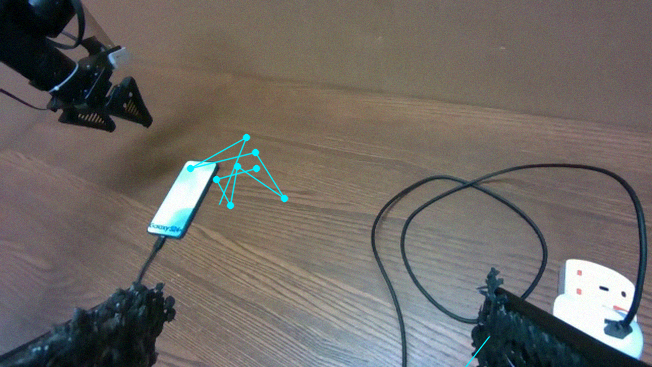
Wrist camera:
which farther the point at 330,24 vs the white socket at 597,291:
point at 330,24
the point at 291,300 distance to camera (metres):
0.448
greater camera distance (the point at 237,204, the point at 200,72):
point at 200,72
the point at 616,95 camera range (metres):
0.468
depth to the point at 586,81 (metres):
0.471
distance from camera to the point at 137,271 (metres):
0.530
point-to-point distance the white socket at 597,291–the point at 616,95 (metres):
0.293
